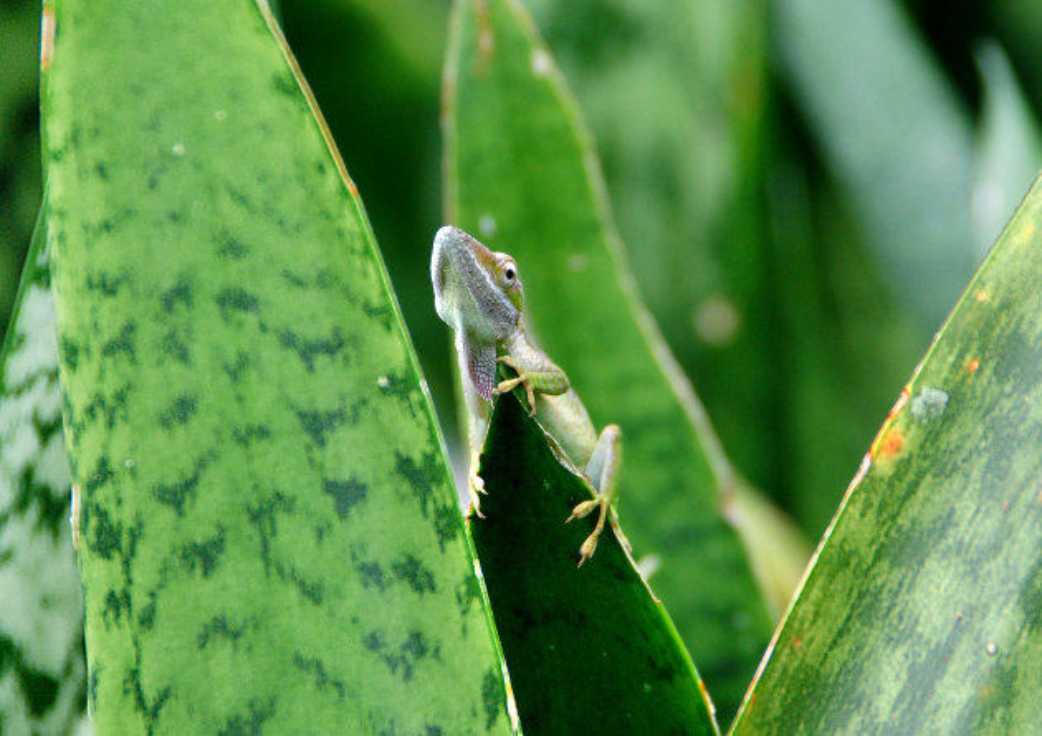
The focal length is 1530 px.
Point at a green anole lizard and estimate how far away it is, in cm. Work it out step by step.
Position in the image: (510, 343)
Opposite edges: (437, 234), (619, 538)
Apparent size = √((619 − 437)² + (538 − 234)²) = 354 px
Physical size ≈ 5.0 cm
Distance = focal length × physical size / apparent size = 1530 × 5.0 / 354 = 21.6 cm
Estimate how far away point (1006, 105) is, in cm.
26.7
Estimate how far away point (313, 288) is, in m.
0.141
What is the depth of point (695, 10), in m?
0.264
